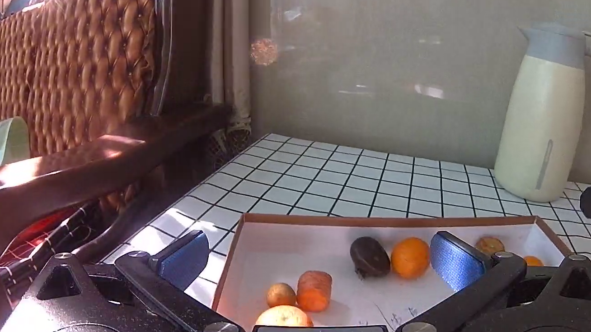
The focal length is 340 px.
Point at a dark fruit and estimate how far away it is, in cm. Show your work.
Pixel: (369, 257)
Opposite edges: (353, 263), (385, 251)
Span in the image = sqrt((385 - 353)**2 + (263 - 251)**2) = 34 px
True span ~ 3.2 cm
Depth = focal length * true span / span in the image = 340 * 3.2 / 34 = 32.0 cm
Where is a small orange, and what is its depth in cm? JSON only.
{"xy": [410, 255], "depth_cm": 29.3}
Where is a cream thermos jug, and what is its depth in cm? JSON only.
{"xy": [542, 124], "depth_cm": 41.2}
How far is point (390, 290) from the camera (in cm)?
28.8
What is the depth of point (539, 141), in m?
0.418
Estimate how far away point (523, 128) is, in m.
0.436
